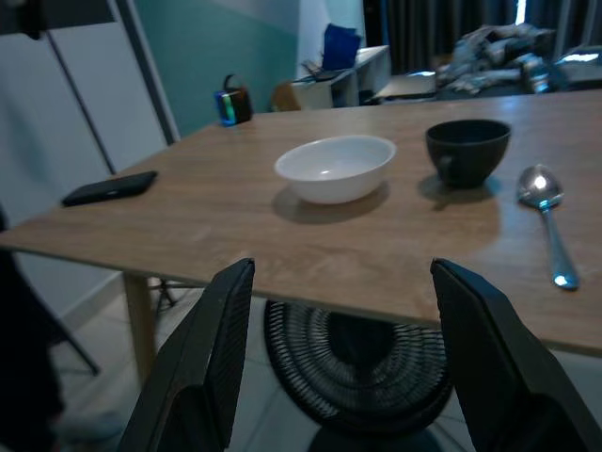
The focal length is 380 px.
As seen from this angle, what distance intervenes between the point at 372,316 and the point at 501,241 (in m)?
0.146

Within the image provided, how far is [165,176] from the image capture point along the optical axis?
70.5cm

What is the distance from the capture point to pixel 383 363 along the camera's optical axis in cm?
66.3

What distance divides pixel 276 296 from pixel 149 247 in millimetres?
200

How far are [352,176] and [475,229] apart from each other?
0.138 meters

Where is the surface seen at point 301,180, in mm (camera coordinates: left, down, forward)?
(-1, -47, 442)

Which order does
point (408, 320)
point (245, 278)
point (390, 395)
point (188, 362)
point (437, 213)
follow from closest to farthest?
1. point (188, 362)
2. point (245, 278)
3. point (408, 320)
4. point (437, 213)
5. point (390, 395)

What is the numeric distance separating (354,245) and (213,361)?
32.9 cm

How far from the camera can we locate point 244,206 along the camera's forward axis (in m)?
0.517

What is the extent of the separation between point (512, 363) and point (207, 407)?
0.053 m

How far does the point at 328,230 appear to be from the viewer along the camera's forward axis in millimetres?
422

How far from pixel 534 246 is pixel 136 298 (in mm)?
625

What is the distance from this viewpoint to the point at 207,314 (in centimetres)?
7.4

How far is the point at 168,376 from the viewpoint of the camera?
62 millimetres

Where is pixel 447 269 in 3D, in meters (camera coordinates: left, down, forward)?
(-0.038, 0.013, 0.099)

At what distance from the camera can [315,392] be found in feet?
2.171

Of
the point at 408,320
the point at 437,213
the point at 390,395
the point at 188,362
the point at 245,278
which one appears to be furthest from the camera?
the point at 390,395

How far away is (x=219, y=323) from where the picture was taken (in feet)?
0.237

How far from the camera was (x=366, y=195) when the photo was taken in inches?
18.87

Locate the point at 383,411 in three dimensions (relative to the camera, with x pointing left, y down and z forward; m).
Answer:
(-0.137, 0.318, 0.635)

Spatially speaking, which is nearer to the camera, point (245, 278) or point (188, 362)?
point (188, 362)

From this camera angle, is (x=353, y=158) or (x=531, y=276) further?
(x=353, y=158)
